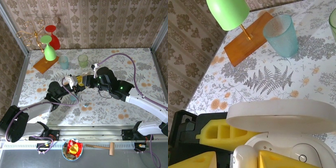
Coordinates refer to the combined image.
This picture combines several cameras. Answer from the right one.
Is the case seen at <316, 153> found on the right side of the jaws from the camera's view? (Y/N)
Y
